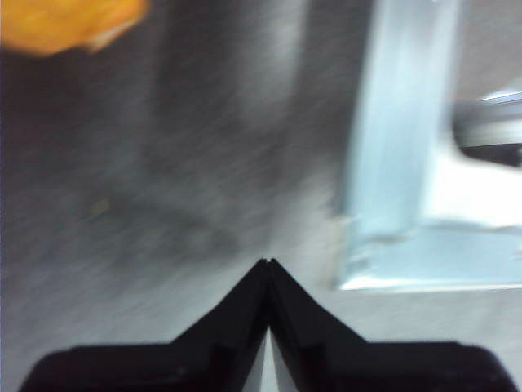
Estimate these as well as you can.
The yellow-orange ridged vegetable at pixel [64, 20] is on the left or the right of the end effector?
left
